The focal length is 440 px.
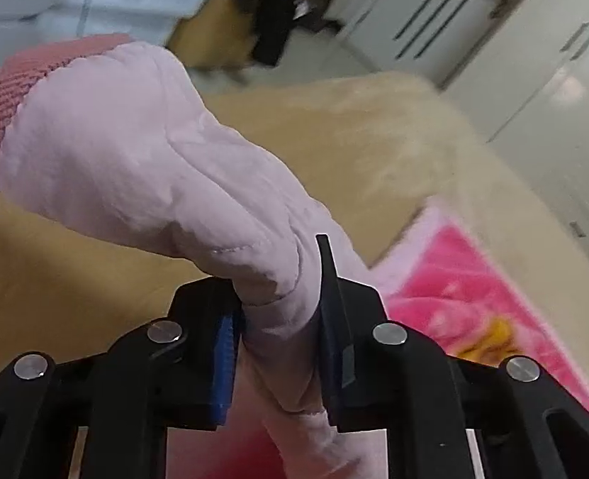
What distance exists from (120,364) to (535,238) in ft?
4.134

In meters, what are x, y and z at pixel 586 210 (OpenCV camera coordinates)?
(1.757, -0.078, 2.213)

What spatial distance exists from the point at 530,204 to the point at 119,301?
54.69 inches

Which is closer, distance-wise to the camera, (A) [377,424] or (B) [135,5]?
(A) [377,424]

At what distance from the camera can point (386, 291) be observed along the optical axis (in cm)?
44.3

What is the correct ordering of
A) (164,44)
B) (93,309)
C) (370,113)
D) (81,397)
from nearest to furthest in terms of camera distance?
(81,397), (93,309), (370,113), (164,44)

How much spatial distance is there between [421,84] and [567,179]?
4.846 ft

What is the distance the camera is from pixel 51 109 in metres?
0.073

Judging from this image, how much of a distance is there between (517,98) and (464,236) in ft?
6.390

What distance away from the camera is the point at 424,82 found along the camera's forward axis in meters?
1.397

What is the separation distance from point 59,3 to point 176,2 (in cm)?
41.3

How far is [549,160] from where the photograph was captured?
2.225 metres

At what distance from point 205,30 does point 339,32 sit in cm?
213.5

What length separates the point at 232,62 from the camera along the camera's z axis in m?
1.486

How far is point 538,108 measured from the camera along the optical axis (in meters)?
2.147

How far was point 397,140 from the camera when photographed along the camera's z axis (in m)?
0.840

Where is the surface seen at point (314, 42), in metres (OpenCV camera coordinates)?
(0.140, -1.284, 2.669)

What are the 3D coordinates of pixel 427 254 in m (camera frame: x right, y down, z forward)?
(0.180, 0.025, 0.576)

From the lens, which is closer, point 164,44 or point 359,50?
point 164,44

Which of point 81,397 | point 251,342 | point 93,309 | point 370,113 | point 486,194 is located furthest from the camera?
point 486,194

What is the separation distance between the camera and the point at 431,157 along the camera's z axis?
3.002 ft

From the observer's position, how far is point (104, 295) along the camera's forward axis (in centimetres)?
28.5

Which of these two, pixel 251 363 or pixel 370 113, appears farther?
pixel 370 113
